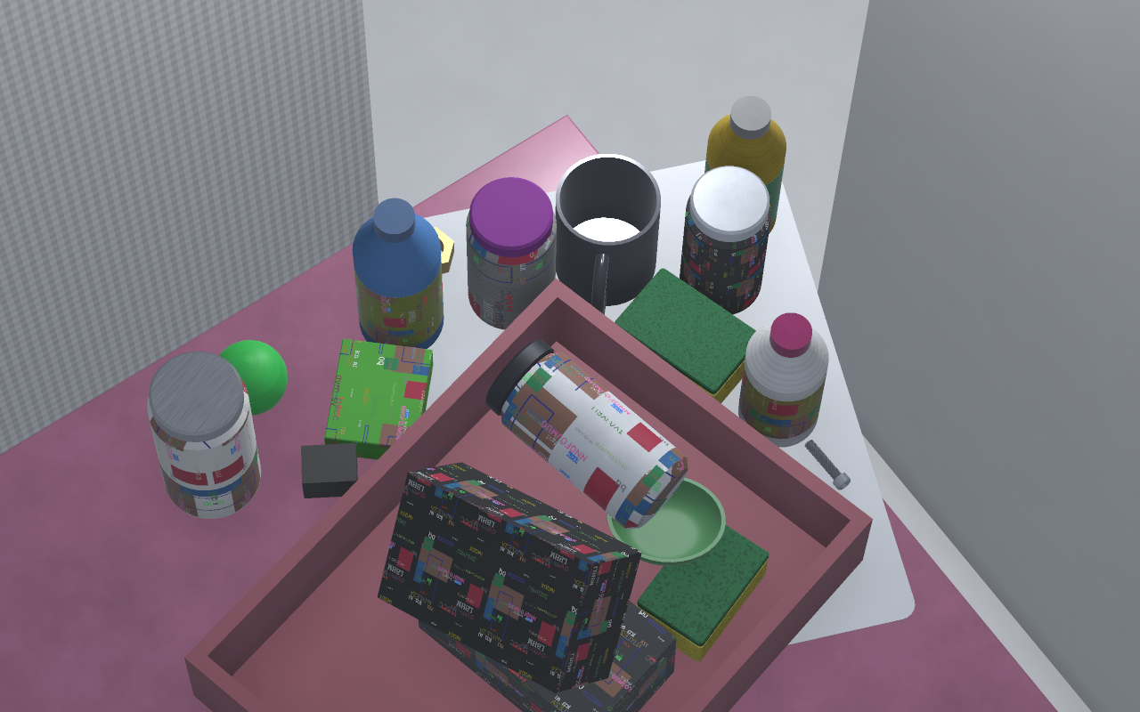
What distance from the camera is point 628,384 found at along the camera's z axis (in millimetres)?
2393

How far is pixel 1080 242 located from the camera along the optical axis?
8.665 ft

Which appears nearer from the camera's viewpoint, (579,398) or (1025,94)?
(579,398)

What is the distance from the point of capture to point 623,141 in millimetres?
3482

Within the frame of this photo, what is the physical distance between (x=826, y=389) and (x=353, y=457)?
1.195 feet

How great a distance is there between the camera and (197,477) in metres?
2.292

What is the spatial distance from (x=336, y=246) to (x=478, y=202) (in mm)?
903

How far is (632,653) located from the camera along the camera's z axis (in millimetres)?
2242

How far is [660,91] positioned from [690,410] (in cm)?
121.1

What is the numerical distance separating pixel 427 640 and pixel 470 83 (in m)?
1.298

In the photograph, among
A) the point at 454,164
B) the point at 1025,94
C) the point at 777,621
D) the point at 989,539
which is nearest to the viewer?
the point at 777,621

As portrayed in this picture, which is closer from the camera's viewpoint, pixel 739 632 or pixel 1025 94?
pixel 739 632

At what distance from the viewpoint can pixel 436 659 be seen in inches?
91.02

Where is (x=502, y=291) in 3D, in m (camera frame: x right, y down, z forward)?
(-0.050, -0.048, 2.376)

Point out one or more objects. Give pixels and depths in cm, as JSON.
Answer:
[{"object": "bolt", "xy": [828, 465], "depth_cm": 238.0}, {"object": "bowl", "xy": [678, 528], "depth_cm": 231.8}]

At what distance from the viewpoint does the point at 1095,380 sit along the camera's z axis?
276.1 centimetres

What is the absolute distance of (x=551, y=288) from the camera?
237.0 cm

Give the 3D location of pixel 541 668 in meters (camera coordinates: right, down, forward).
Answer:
(-0.019, 0.212, 2.155)
